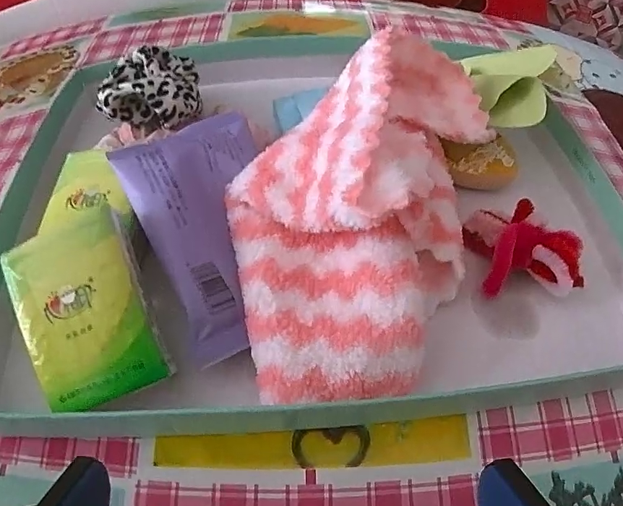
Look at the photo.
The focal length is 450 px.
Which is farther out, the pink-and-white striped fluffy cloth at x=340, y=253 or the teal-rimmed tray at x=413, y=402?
The pink-and-white striped fluffy cloth
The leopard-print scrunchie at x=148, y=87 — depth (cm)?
18.5cm
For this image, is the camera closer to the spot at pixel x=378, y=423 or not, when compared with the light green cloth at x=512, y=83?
Yes
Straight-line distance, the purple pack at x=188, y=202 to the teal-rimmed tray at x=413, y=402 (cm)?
10.7cm
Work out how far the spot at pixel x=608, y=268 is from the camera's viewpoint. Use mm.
187mm
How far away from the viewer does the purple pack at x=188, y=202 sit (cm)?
16.4cm
